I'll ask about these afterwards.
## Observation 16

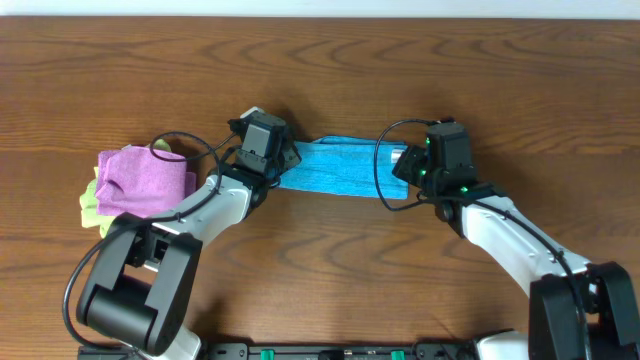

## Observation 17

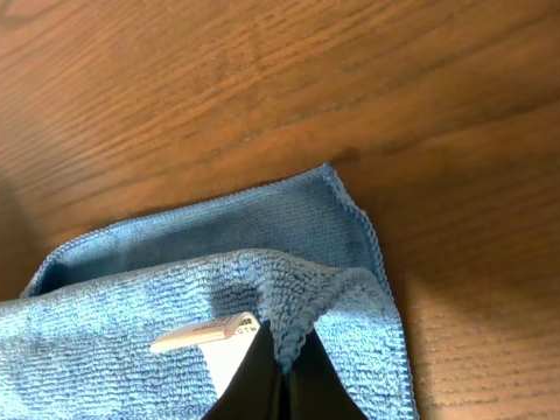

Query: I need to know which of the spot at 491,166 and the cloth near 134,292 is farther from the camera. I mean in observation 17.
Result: the cloth near 134,292
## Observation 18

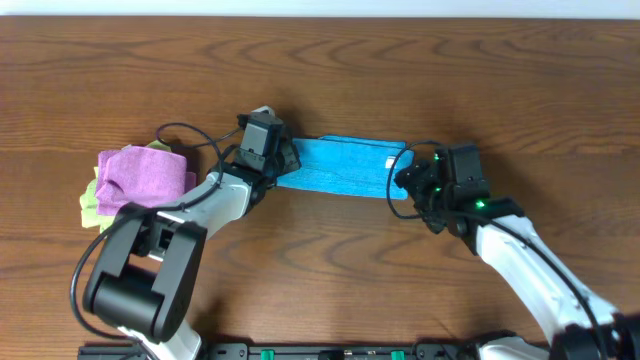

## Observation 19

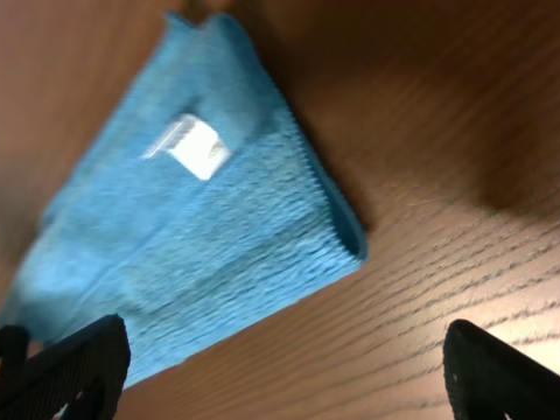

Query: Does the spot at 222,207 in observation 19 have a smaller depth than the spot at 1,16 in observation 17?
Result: yes
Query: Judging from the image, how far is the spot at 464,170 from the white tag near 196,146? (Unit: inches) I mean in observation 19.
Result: approx. 4 inches
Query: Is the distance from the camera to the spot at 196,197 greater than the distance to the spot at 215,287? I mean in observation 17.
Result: yes
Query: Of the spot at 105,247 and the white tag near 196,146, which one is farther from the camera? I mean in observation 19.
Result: the spot at 105,247
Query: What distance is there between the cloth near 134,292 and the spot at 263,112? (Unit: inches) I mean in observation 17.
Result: approx. 4 inches
